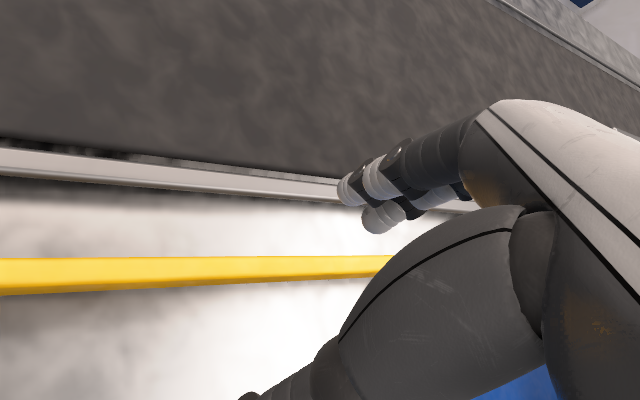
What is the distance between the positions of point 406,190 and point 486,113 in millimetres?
51

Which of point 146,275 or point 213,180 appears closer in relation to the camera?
point 146,275

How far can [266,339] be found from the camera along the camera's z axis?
0.46 m

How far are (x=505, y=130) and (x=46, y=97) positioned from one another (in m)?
0.39

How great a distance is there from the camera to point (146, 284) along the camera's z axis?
383 millimetres

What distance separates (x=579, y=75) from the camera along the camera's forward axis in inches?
52.91

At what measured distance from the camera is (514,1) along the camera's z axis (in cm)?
125.7

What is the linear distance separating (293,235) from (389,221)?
1.053 feet

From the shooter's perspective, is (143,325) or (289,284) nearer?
(143,325)

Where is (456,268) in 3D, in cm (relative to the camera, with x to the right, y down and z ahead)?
(2.3, 1.1, 8.3)

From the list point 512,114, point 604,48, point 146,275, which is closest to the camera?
point 512,114

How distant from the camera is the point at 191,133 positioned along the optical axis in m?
0.47

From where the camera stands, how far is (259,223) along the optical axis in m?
0.50

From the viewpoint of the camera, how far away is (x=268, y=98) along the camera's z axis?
55.7 centimetres

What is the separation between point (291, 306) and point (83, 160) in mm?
230

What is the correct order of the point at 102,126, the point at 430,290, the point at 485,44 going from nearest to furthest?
the point at 430,290 < the point at 102,126 < the point at 485,44

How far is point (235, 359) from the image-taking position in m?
0.43

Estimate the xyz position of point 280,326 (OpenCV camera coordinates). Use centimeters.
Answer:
(-3.7, 12.0, 47.5)

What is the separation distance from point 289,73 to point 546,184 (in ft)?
1.75

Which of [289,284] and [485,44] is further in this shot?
[485,44]

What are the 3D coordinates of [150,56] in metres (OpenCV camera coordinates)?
(-0.161, -0.136, 0.476)

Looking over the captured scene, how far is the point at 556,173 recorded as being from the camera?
8.7 cm

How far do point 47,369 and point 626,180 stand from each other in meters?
0.38
